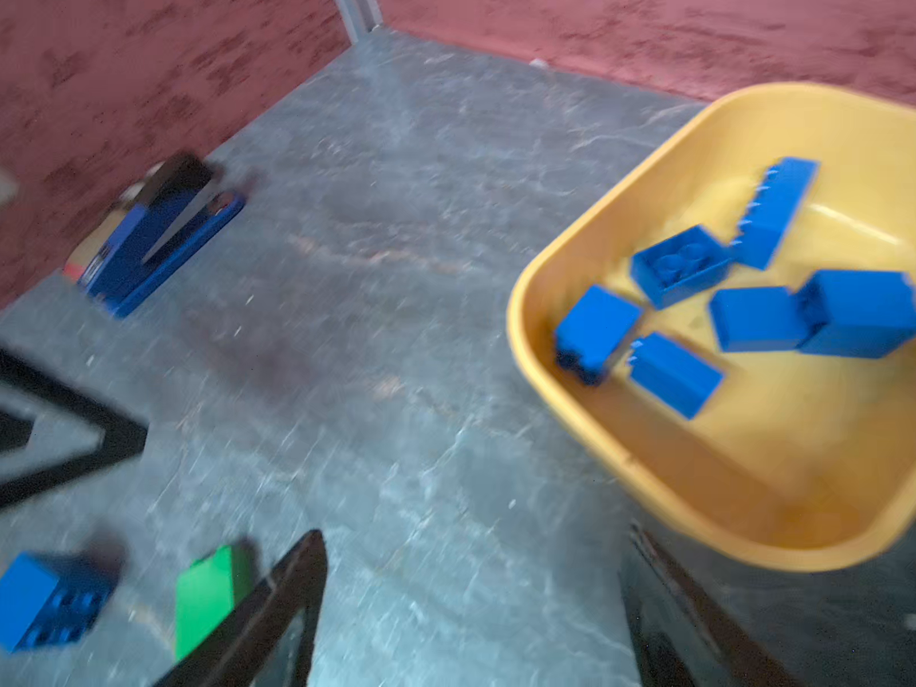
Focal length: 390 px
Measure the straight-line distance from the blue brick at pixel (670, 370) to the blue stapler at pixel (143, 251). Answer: It's about 42.7 centimetres.
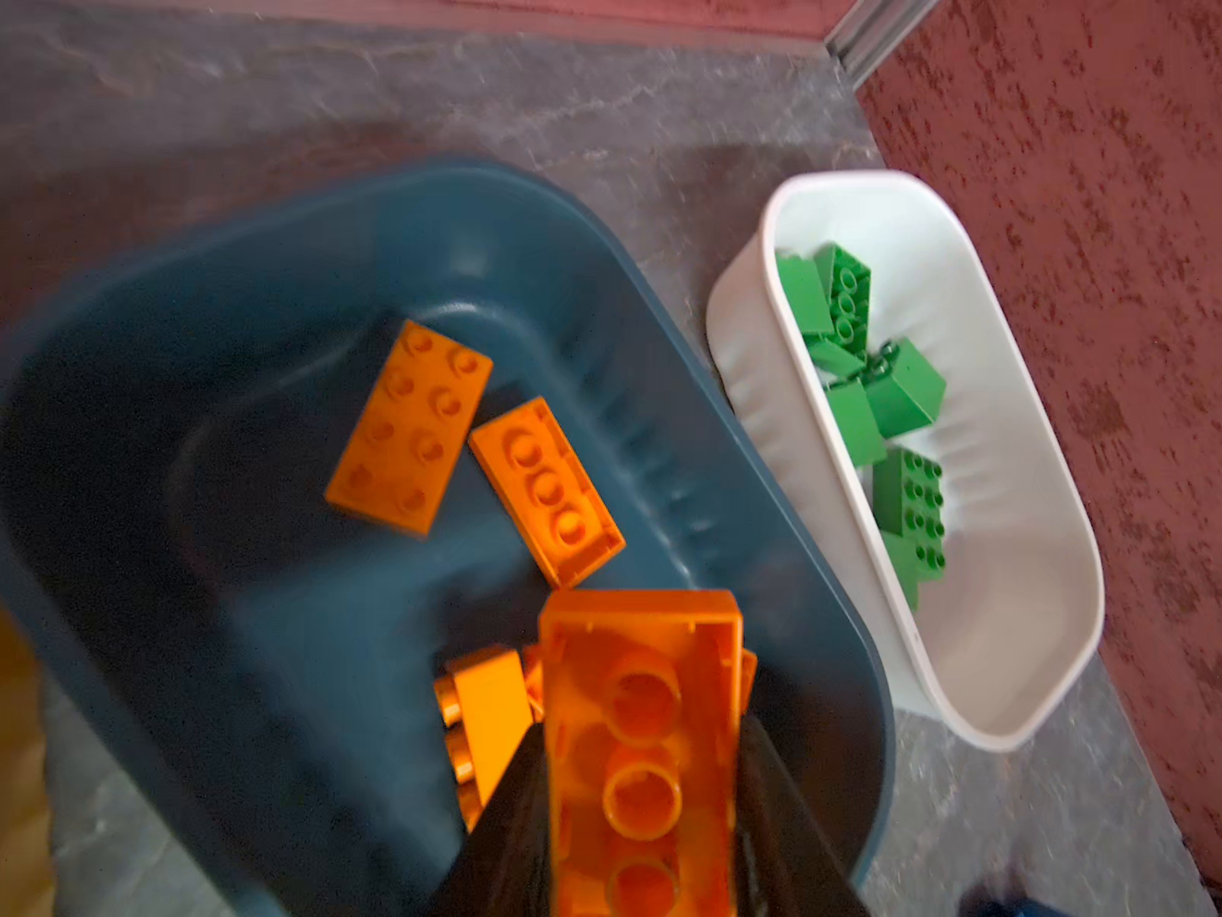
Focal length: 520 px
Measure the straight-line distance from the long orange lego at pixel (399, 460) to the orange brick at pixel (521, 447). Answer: It's about 4.5 centimetres.
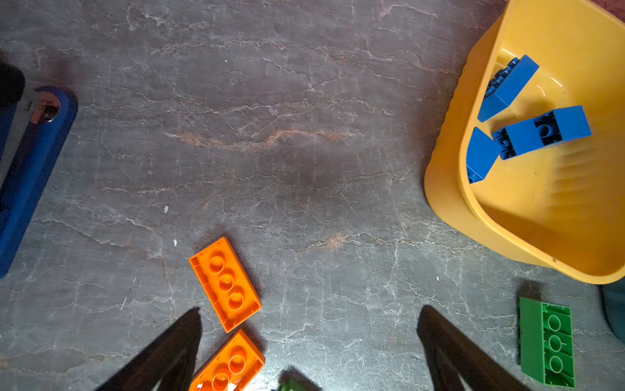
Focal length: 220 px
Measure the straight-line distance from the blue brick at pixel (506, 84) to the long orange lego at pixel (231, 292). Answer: It's about 32.4 centimetres.
